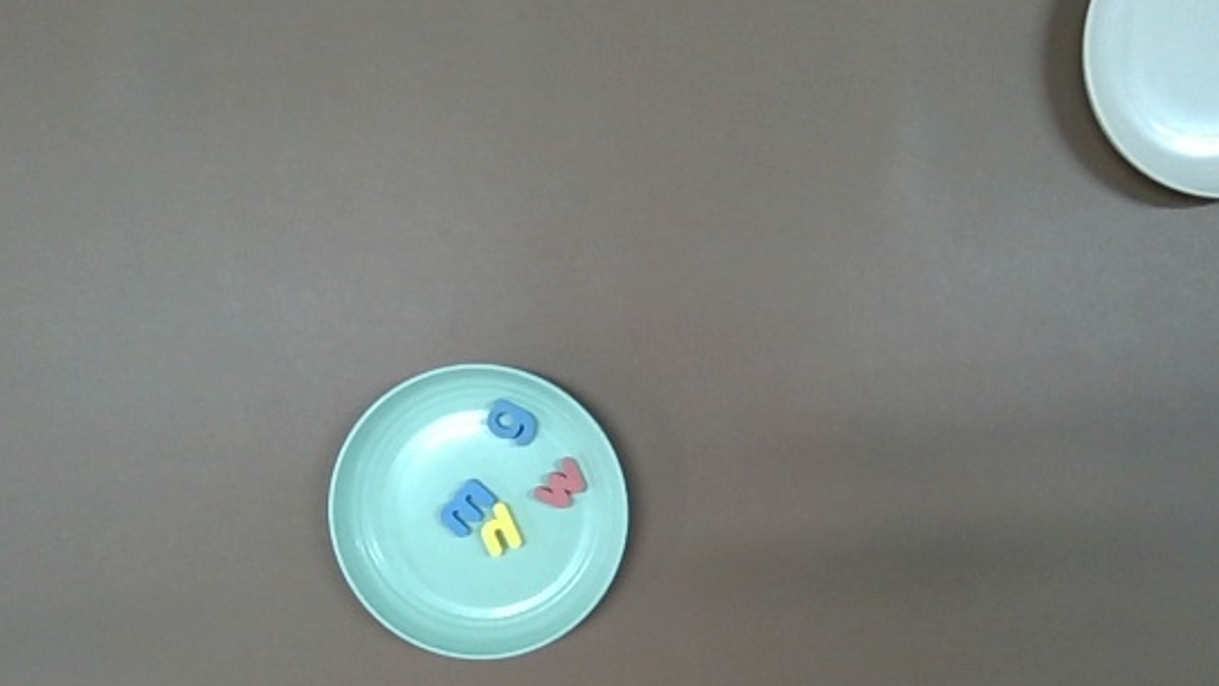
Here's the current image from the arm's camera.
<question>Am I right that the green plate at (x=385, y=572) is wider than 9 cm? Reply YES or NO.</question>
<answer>YES</answer>
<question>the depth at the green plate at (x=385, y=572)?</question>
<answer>about 59.9 cm</answer>
